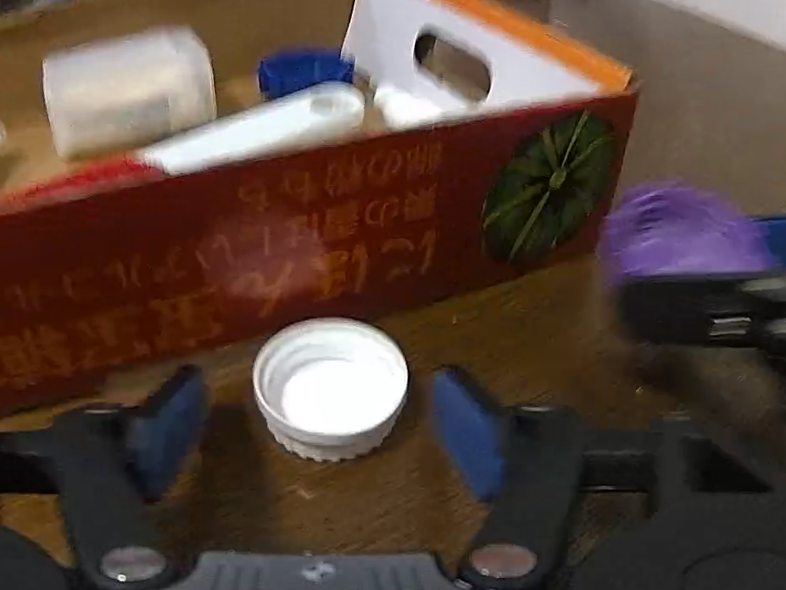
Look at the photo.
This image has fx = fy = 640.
Is the left half of the image free of the translucent tub located at (130, 103)?
a: yes
b: no
-> b
If pixel rows were numbered from the bottom of the photo upward, which of the blue cap located at (305, 73) or the white screw cap located at (331, 396) would sit on a lower-numbered row?
a: the blue cap
b: the white screw cap
-> b
Where should a text box go to avoid covering the translucent tub located at (130, 103), right or left?
a: left
b: right
-> b
Were the photo reflected across its vertical midline, where would the red cardboard box located at (155, 285) end up, left or right?
a: left
b: right
-> b
Select true or false: the white screw cap located at (331, 396) is to the right of the purple cap located at (685, 230).
a: true
b: false
-> b
